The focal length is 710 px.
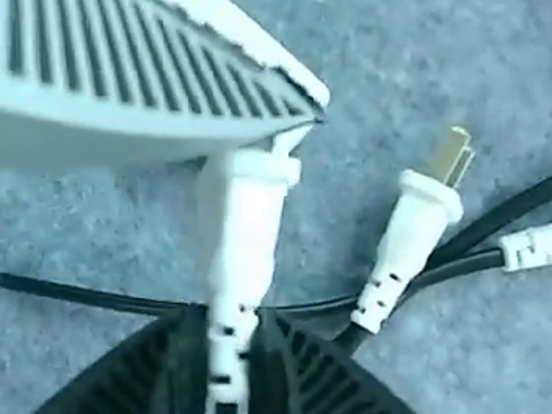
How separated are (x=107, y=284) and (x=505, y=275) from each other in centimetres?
10.5

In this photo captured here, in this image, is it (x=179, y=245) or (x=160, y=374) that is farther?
(x=179, y=245)

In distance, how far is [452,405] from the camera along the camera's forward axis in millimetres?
188

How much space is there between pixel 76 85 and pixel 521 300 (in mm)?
143

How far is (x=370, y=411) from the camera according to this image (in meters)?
0.10

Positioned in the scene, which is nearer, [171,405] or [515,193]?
[171,405]

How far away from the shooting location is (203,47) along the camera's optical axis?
0.11 meters

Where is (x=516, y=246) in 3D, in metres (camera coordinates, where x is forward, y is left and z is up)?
(0.181, -0.061, -0.010)

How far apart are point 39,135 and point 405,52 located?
0.13m

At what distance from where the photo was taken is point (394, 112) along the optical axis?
18.8 cm

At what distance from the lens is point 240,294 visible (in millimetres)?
124

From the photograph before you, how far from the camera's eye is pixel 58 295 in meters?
0.18

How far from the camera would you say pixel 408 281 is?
17.8 cm

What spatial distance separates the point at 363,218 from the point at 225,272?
0.07 meters

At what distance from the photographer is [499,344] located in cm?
18.8

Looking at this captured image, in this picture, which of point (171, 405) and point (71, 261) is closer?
point (171, 405)

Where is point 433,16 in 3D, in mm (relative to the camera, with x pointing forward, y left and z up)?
(190, -42, 51)
